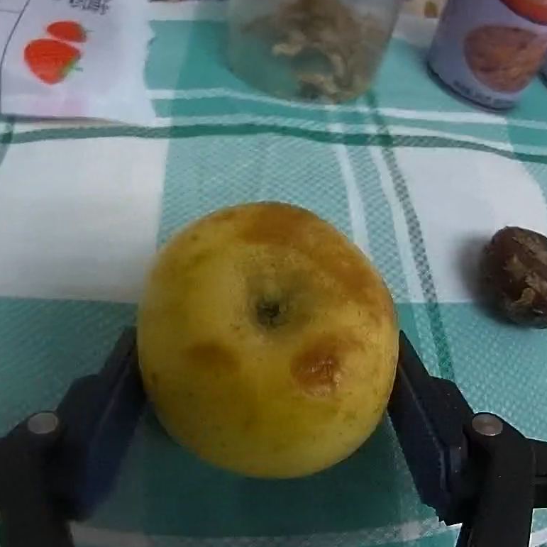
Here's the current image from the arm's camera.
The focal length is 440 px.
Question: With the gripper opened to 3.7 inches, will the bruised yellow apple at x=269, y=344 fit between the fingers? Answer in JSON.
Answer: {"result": true}

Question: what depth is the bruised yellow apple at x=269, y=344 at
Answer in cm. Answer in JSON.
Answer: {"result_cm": 8.2}

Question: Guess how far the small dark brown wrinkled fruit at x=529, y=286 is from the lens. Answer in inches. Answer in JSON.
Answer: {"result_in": 5.0}

